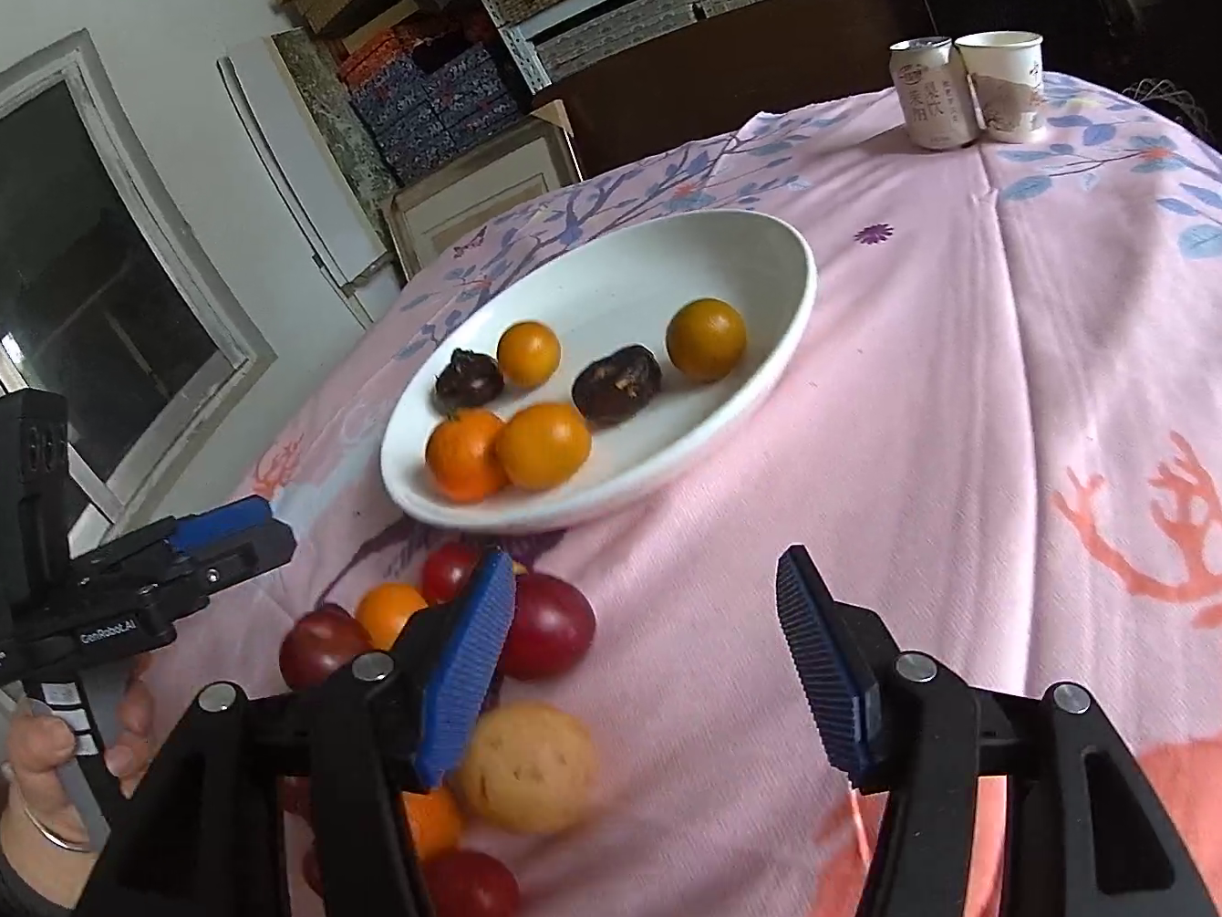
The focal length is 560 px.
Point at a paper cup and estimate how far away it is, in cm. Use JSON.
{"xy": [1006, 63], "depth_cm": 29.2}
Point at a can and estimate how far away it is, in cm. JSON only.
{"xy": [929, 76], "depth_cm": 33.7}
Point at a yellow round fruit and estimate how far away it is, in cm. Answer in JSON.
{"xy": [707, 331], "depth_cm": 24.2}
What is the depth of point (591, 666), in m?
0.18
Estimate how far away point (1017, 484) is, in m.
0.16
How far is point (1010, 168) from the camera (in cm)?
30.5
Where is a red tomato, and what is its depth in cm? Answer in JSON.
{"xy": [449, 566], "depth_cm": 21.7}
